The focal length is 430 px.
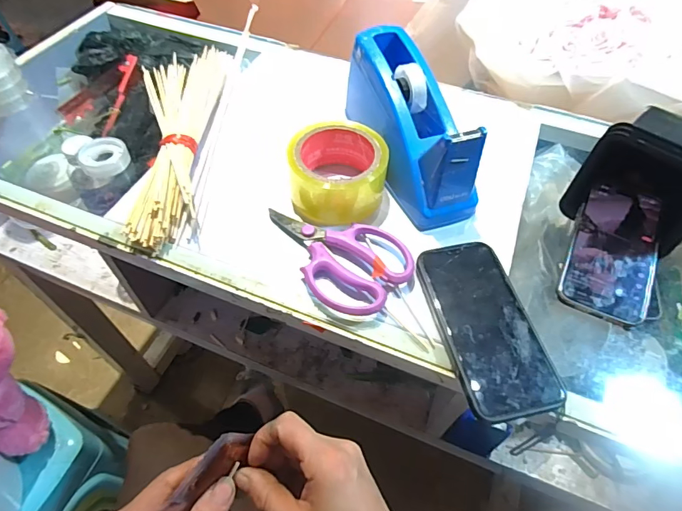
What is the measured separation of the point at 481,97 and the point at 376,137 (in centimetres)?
23.0

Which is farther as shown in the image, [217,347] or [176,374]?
[176,374]

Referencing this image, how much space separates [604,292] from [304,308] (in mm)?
269

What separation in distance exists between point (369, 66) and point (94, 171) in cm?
31.7

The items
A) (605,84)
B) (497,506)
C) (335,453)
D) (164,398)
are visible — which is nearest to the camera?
(335,453)

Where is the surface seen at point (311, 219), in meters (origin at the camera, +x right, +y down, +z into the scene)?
(-0.030, -0.037, 0.450)

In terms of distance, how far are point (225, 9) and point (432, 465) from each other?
1.048 meters

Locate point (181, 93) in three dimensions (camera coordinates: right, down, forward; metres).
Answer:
(-0.199, -0.202, 0.539)

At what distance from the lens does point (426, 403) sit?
1.670 feet

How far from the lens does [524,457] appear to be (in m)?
0.475

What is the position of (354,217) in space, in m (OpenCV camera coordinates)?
(0.014, -0.039, 0.447)

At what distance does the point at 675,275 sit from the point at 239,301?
477 mm

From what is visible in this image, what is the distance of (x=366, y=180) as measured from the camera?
42.6cm

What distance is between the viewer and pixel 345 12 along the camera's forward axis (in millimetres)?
816

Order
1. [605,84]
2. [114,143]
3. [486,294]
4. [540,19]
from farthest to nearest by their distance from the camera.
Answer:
[540,19]
[605,84]
[114,143]
[486,294]

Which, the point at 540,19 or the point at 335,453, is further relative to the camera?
the point at 540,19

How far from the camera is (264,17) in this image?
78.1 centimetres

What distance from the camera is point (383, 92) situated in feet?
1.486

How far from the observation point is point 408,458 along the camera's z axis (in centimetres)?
99.9

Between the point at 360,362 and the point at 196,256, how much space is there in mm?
239

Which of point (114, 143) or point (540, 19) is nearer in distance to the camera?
point (114, 143)

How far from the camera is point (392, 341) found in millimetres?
373

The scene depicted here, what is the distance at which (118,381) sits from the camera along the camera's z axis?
1097 mm
